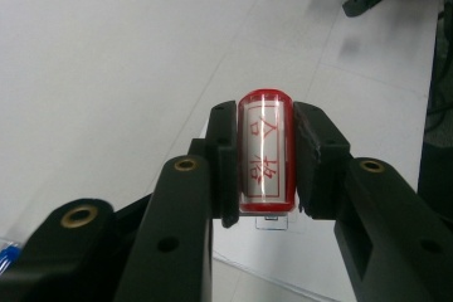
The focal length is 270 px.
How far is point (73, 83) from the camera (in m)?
0.260
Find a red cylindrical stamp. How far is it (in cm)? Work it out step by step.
Position in the image: (266, 160)
Opposite edges: (264, 89), (268, 211)
Size in the image = √((268 − 264)² + (211 − 89)²) = 122 px
Physical size ≈ 4.7 cm
Distance = focal length × physical size ÷ size in the image = 270 × 4.7 ÷ 122 = 10.4 cm
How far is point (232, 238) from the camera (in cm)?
19.7
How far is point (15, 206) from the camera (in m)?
0.209
